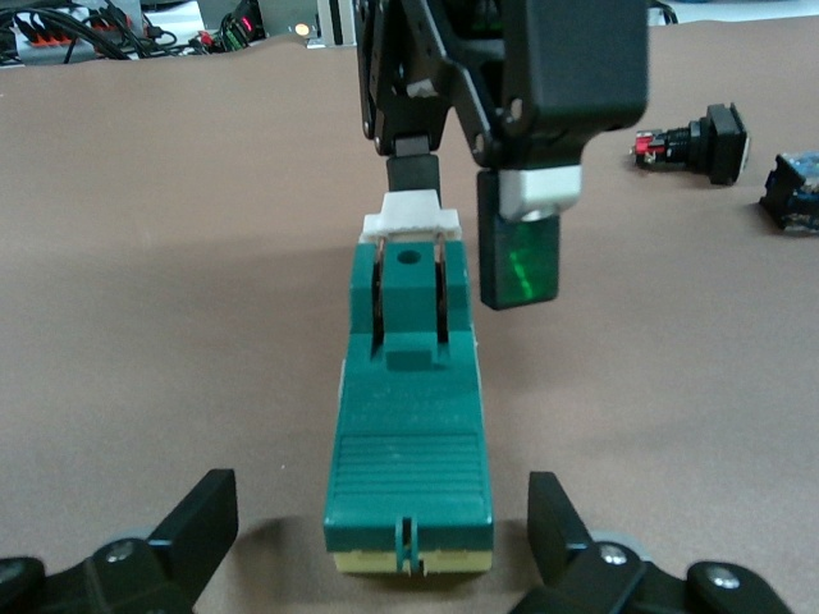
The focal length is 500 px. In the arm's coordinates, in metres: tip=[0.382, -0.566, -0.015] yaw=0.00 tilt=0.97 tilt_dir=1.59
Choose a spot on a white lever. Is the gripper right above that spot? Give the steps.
White lever: pixel (412, 218)
Spot straight below the gripper: (382, 499)
Error right in the picture ≈ 0.014 m
Error up in the picture ≈ 0.084 m
Picture right, in the arm's axes = (cos(yaw), sin(yaw)) = (cos(0.00), sin(0.00)) = (1.000, 0.000)
Picture up, in the arm's axes = (-sin(yaw), cos(yaw)) = (0.000, 1.000)
Move = error right * picture right + error up * picture up = 0.014 * (1.000, 0.000) + 0.084 * (0.000, 1.000) = (0.014, 0.084) m
Goal = tip + move = (0.382, -0.566) + (0.014, 0.084) = (0.396, -0.482) m
Length of the move = sqrt(0.014^2 + 0.084^2) = 0.085 m
Lined up (within 0.02 m)? 0.085 >= 0.02, so no
